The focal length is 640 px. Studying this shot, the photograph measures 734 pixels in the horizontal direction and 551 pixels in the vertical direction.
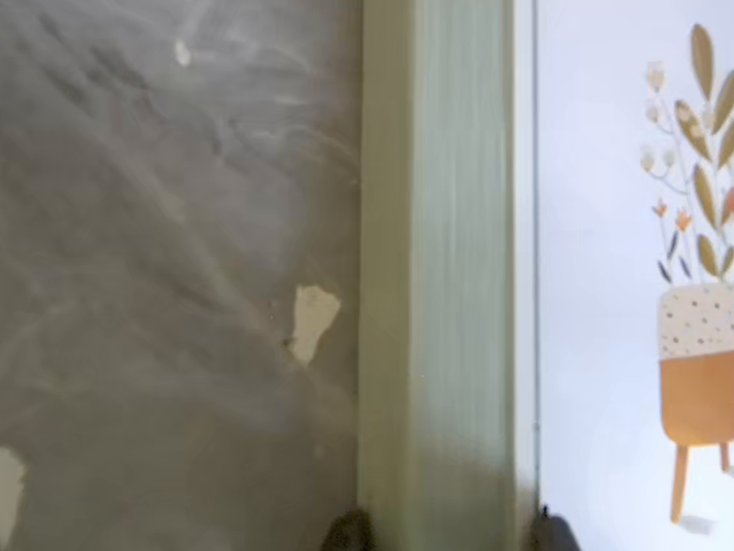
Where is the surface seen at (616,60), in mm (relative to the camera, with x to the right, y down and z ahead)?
(45, -36, 107)

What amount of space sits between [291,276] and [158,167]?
0.077 feet

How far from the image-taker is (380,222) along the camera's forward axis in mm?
94

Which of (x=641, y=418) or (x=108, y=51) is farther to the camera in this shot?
(x=641, y=418)

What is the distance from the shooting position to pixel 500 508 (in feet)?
0.295

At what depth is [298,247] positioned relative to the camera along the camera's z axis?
9.7 cm

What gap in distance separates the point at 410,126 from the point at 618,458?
0.209 ft

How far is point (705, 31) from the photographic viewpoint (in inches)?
4.45

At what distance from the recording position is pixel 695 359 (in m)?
0.114

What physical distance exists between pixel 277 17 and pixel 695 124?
79 mm

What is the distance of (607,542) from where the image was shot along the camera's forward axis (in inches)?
4.26

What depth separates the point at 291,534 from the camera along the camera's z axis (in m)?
0.098

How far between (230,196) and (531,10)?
0.053 meters

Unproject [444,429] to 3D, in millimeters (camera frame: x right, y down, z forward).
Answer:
(11, 19, 87)

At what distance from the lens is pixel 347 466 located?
0.330ft

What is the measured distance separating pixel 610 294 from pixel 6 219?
91 mm

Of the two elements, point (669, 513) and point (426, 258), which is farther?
point (669, 513)

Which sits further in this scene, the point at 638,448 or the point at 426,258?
the point at 638,448

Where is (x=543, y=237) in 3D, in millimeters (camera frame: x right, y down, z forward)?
(30, -6, 103)

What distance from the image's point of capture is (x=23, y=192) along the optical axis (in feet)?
0.283

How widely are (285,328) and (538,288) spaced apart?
0.133 feet
